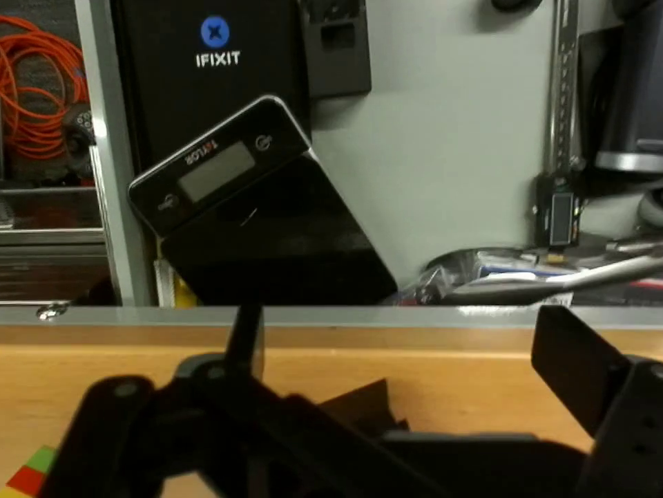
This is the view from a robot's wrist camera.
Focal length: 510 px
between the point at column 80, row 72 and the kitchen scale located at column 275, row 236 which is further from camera the point at column 80, row 72
